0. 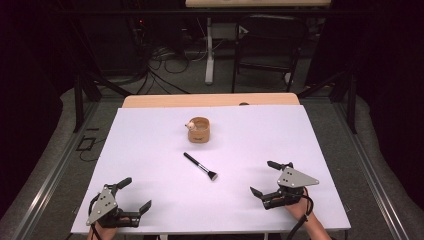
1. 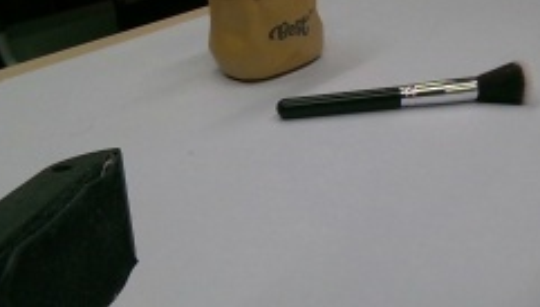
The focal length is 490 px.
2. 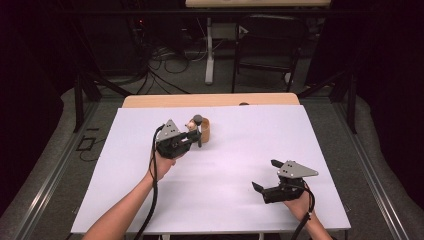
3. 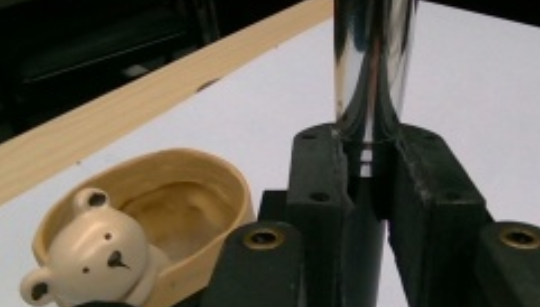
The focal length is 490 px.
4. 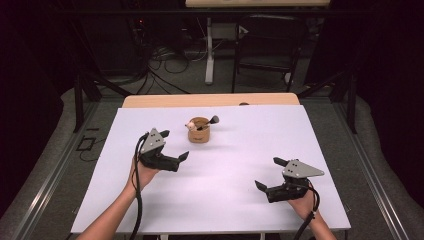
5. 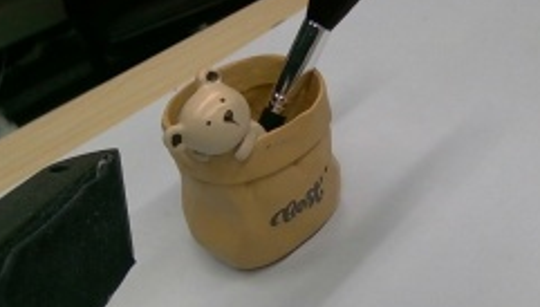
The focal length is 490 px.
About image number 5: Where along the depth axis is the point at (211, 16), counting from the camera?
116.7 centimeters
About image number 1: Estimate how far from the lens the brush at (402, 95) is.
28.4 centimeters
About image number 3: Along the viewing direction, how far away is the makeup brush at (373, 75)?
8.8 centimeters
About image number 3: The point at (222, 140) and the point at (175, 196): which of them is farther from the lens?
the point at (222, 140)
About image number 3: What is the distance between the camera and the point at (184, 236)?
23.3 centimeters
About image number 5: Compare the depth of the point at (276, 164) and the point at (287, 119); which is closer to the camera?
the point at (276, 164)
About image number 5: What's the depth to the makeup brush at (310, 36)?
22.5 centimeters
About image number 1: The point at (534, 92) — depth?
28.3 centimeters
